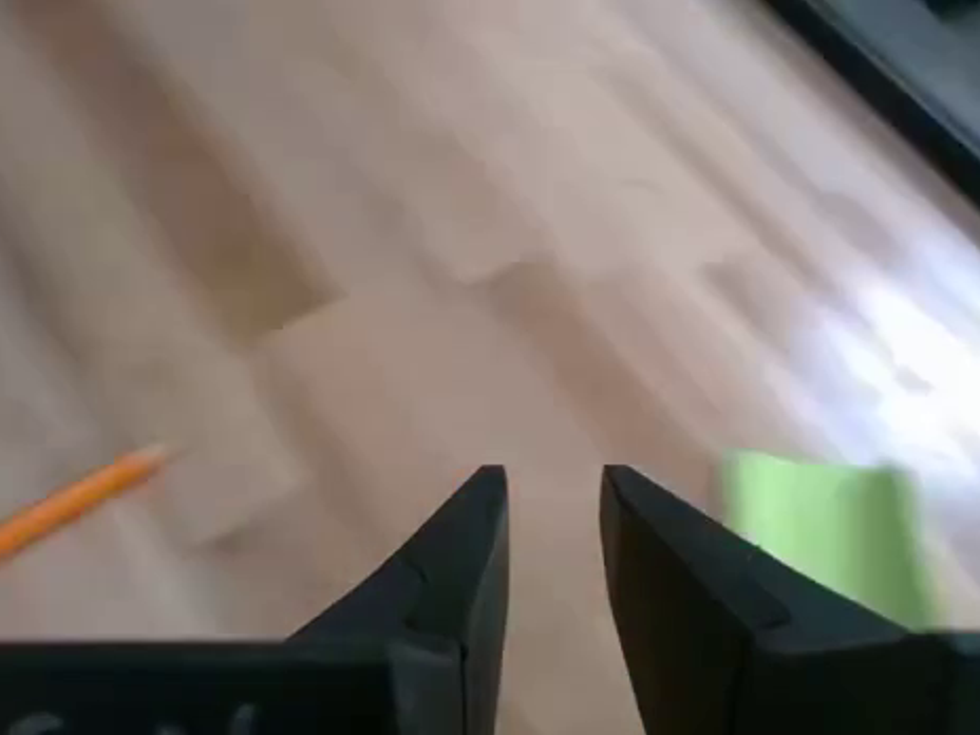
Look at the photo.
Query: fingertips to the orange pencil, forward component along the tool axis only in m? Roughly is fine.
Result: 0.06 meters
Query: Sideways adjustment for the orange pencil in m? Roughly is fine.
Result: Left: 0.13 meters
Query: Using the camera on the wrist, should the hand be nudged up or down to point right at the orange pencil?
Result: Down
